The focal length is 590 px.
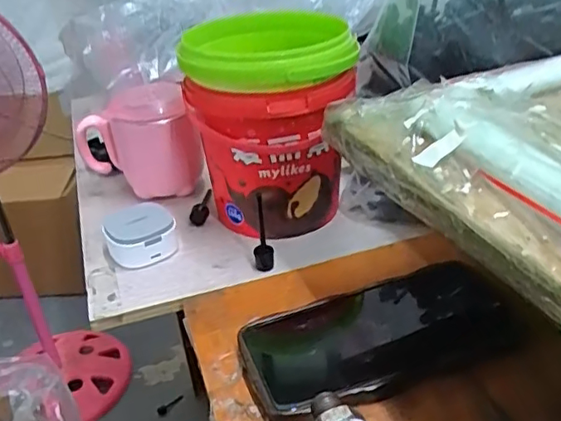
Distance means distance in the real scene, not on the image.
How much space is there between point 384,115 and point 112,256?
250mm

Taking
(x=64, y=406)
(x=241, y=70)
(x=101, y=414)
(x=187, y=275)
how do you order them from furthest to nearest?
(x=101, y=414)
(x=64, y=406)
(x=187, y=275)
(x=241, y=70)

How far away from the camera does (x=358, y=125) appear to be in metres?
0.326

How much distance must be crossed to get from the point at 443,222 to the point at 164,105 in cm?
30.8

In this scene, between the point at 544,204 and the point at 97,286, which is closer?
the point at 544,204

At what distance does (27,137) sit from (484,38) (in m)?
0.788

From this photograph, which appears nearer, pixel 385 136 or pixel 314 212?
pixel 385 136

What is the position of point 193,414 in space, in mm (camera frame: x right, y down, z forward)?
(-180, 425, 1220)

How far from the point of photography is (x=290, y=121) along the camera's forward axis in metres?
0.420

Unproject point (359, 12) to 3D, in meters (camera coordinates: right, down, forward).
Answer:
(0.073, -0.184, 0.544)

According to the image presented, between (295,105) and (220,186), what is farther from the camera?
(220,186)

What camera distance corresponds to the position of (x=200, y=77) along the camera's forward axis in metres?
0.424

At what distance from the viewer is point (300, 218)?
1.556ft

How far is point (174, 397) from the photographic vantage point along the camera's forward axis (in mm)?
1257

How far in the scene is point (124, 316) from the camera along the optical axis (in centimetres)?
41.5

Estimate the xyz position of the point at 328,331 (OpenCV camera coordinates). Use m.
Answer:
(0.043, 0.111, 0.534)

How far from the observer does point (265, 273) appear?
0.442 meters

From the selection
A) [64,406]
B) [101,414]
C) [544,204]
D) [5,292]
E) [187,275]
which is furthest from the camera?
[5,292]

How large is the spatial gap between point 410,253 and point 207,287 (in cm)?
15.1

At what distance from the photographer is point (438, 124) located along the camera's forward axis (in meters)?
0.290

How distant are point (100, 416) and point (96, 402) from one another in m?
0.050

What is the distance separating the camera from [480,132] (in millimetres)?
274

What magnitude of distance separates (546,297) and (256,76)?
251 mm
